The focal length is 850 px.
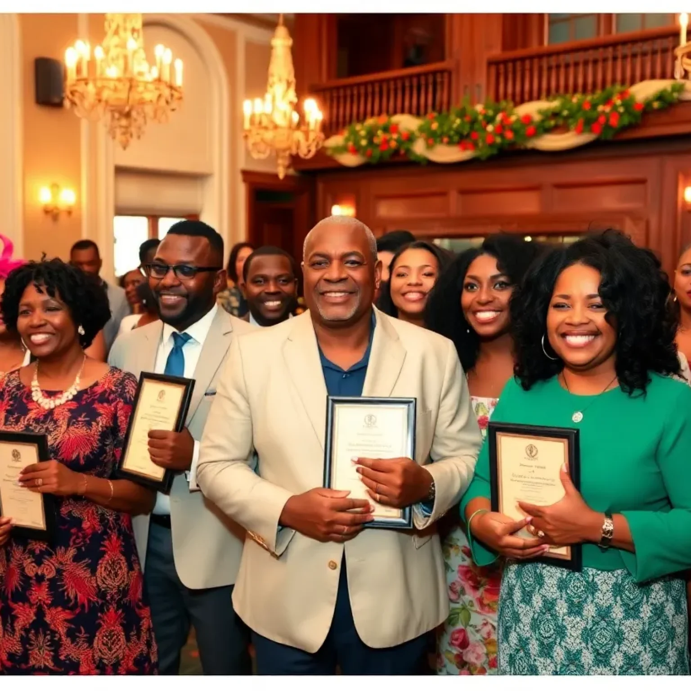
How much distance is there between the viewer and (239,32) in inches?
446

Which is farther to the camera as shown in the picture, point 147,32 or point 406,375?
point 147,32

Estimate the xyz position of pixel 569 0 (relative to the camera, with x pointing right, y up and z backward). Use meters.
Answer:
(0.66, 1.01, -2.49)

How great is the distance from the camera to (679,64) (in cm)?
386

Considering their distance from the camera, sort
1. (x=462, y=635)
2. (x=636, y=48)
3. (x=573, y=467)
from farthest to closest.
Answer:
(x=636, y=48), (x=462, y=635), (x=573, y=467)

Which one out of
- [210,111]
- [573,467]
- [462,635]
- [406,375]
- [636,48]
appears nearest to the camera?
[573,467]

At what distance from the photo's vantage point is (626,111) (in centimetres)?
848

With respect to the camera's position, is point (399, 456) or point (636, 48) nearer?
point (399, 456)

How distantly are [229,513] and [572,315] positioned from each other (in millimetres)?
1041

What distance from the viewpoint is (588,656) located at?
204 cm

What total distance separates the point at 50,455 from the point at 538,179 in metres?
8.21

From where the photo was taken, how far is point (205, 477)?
234 centimetres

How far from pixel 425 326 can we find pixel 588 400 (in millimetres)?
1069

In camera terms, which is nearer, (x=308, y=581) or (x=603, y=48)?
(x=308, y=581)

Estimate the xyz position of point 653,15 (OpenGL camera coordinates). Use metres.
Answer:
(3.61, 3.86, -9.98)

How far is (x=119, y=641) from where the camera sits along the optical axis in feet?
8.46

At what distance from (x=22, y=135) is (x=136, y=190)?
165cm

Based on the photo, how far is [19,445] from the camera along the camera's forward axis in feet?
8.02

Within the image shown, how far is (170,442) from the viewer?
8.21 ft

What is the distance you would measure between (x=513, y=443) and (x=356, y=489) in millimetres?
416

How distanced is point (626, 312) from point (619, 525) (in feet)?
1.69

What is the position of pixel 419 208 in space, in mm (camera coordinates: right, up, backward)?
(943, 1745, -10836)

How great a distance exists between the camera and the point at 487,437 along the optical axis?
2143 mm
